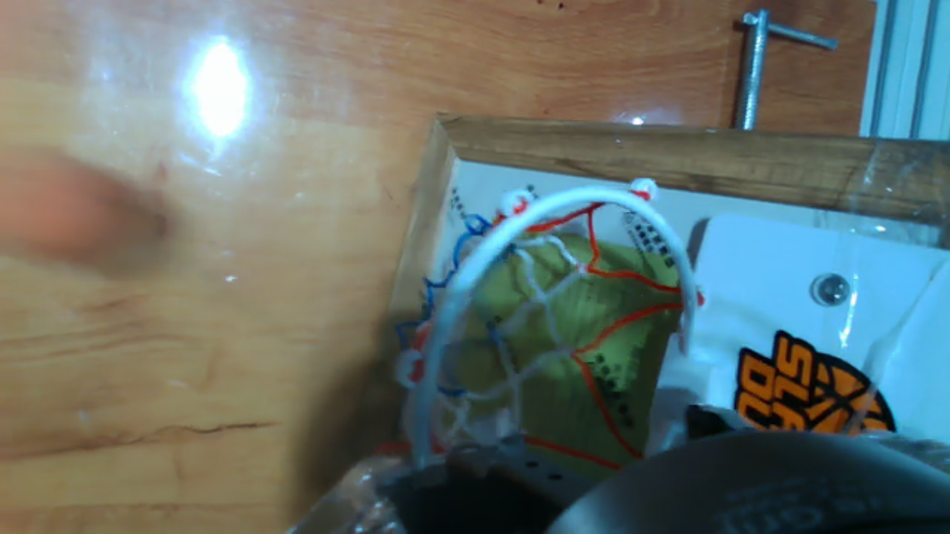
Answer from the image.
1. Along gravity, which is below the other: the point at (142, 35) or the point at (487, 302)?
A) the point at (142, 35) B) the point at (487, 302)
A
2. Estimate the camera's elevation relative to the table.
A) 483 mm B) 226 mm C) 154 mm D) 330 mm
A
